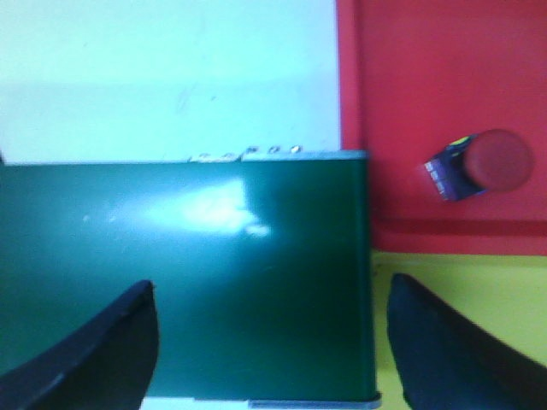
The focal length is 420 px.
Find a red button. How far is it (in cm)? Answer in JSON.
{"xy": [498, 160], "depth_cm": 24.8}
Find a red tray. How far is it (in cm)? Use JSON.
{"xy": [436, 73], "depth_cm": 33.0}
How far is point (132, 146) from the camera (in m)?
0.333
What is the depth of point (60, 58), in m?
0.336
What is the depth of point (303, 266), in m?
0.256
